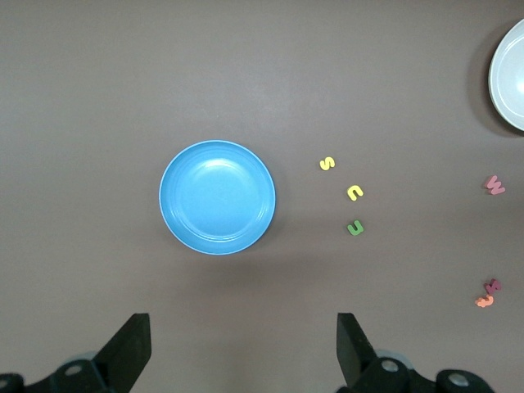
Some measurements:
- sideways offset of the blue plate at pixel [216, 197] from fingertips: left: 2.9 inches
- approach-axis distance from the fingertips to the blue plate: 15.7 inches
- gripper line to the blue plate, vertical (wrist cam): up: 1.2 inches
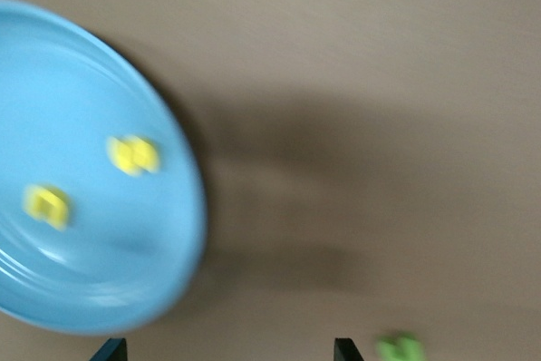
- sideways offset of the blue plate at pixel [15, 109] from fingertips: left: 5.1 inches
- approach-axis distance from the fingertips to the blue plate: 2.0 inches
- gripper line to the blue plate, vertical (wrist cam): up: 4.7 inches
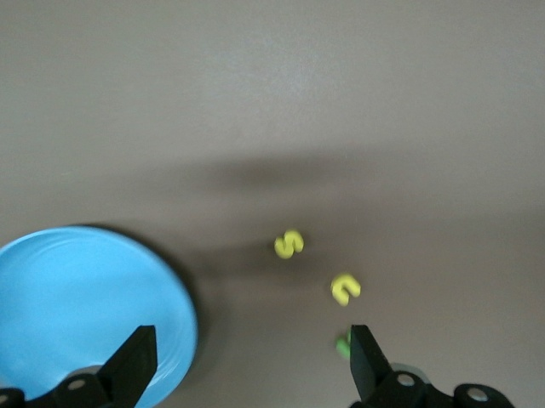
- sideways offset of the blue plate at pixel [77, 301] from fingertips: left: 7.0 inches
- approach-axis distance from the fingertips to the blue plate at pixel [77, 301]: 5.7 inches
